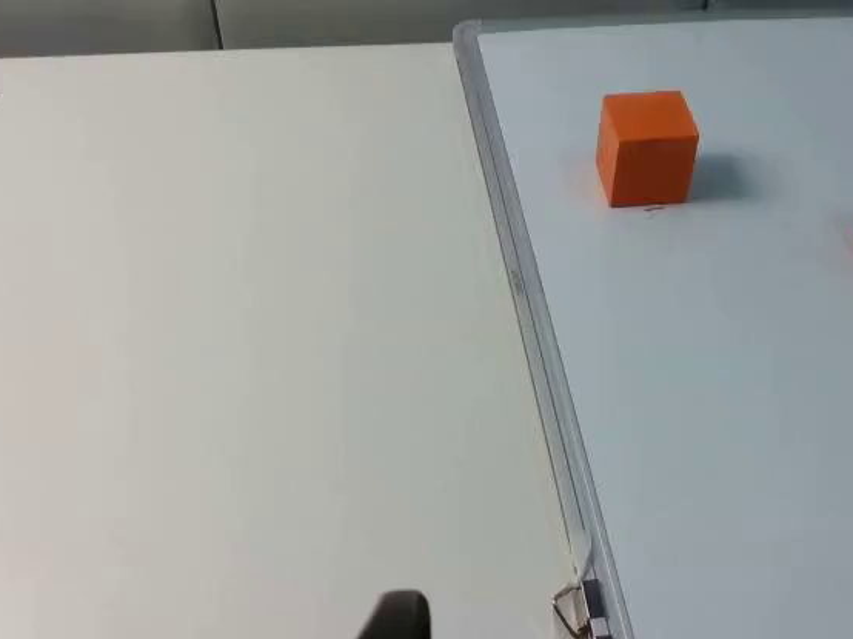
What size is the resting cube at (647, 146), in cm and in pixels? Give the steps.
Actual size ≈ 6.8 cm
Edge pixels: (644, 92), (651, 204)
Size in the image = √((651 - 644)² + (204 - 92)²) = 112 px
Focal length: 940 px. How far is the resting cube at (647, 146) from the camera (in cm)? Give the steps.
Distance from the camera = focal length × actual size / size in the image = 940 × 6.8 / 112 = 57.1 cm
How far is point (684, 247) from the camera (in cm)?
57.8
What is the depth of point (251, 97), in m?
0.68
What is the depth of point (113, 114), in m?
0.67
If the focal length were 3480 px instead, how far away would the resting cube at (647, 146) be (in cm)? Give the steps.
Distance from the camera = focal length × actual size / size in the image = 3480 × 6.8 / 112 = 211.3 cm
